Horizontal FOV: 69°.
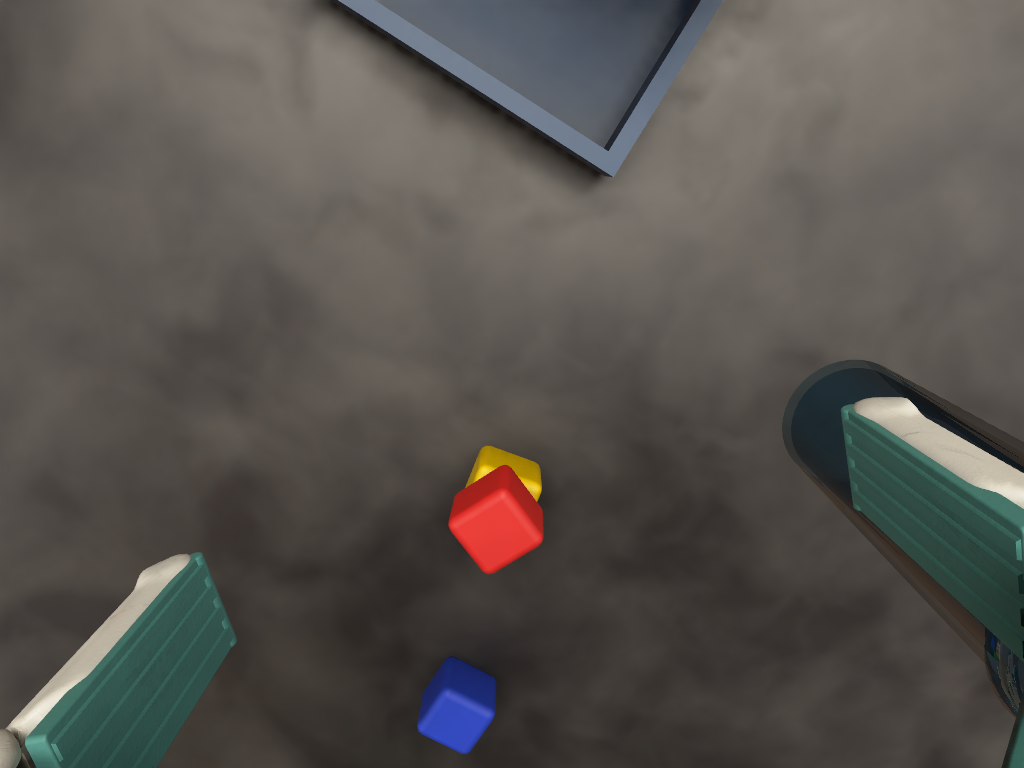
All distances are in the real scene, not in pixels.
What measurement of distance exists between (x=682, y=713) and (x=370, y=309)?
0.19 meters

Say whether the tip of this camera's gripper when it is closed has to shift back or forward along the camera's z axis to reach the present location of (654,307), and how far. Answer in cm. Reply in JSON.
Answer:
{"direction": "forward", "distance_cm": 7.5}

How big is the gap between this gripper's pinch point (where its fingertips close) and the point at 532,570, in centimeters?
10.8

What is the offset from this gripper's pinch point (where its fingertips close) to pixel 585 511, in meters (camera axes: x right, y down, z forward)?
(0.023, 0.013, 0.096)

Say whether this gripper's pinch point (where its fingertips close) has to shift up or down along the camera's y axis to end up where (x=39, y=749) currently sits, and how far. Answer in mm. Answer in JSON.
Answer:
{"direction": "down", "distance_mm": 24}

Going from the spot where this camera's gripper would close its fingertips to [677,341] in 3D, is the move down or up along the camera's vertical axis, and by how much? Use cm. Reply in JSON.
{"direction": "up", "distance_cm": 4.6}

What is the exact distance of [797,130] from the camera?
0.23 meters

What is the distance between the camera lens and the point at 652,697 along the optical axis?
0.29 m

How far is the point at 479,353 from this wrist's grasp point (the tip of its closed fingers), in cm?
9.1

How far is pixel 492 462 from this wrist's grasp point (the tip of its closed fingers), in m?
0.07

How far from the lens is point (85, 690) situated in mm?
126

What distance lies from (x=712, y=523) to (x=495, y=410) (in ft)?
0.29

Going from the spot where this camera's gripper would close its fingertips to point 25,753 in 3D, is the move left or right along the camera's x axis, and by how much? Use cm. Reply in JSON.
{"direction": "left", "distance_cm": 8.1}

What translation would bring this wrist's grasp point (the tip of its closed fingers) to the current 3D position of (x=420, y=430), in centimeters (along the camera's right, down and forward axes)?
(-3.4, -1.6, 8.7)

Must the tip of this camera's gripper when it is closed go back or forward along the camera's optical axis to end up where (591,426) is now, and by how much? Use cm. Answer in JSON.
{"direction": "forward", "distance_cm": 8.7}

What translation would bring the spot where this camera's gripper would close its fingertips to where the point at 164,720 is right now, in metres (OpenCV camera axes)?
(-0.070, 0.032, -0.025)

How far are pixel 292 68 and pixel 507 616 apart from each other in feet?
0.65

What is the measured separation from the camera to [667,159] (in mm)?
232

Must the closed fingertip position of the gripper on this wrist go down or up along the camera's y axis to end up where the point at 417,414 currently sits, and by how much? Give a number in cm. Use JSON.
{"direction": "up", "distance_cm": 2.2}

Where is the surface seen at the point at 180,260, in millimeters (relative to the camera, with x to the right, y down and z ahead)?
(-107, -40, 241)
